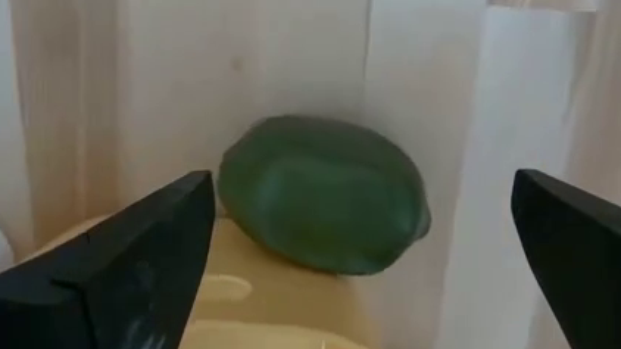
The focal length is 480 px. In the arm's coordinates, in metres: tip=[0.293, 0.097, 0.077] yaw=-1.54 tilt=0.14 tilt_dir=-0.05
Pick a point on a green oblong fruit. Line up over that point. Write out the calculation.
Green oblong fruit: at (321, 189)
Spot straight below the gripper: (347, 127)
Error right in the image ≈ -0.009 m
Error up in the image ≈ -0.015 m
Image right, in the arm's axes = (cos(yaw), sin(yaw)) = (cos(-1.54), sin(-1.54)) = (0.031, -1.000)
Image up, in the arm's axes = (-sin(yaw), cos(yaw)) = (1.000, 0.031)
Move = error right · image right + error up · image up = -0.009 · (0.031, -1.000) + (-0.015) · (1.000, 0.031) = (-0.015, 0.009) m
Goal = tip + move = (0.293, 0.097) + (-0.015, 0.009) = (0.278, 0.106) m
Length of the move = √((-0.015)² + 0.009²) = 0.017 m
Already lined up (within 0.02 m)? 0.017 < 0.02, so yes
